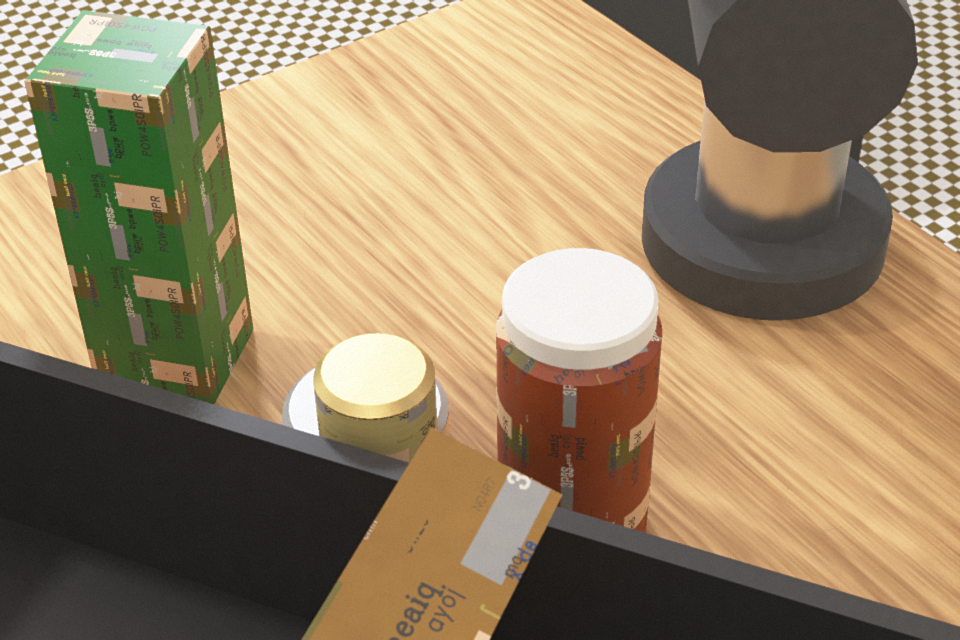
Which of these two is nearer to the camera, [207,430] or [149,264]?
[207,430]

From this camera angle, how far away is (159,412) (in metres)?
0.711

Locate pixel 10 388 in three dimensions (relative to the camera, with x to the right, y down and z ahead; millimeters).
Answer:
(-214, 31, 745)

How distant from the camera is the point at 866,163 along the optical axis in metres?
2.446

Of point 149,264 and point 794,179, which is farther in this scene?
point 794,179

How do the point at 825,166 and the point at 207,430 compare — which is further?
the point at 825,166

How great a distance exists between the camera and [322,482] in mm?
697

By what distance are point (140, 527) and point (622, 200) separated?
38.5cm

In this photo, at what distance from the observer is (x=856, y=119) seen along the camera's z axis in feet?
2.775

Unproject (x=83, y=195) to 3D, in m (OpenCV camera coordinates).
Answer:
(-0.194, -0.061, 0.800)

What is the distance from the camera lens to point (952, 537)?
805 millimetres

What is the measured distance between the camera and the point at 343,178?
1034 millimetres

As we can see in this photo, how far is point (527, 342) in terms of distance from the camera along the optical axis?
699 millimetres

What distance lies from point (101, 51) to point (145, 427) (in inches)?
7.35

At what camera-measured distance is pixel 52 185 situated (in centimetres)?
80.0

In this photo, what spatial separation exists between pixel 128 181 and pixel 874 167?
1.824 meters

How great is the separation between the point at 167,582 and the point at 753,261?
0.364 meters

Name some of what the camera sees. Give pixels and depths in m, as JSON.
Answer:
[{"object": "box", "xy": [145, 199], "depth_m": 0.791}]
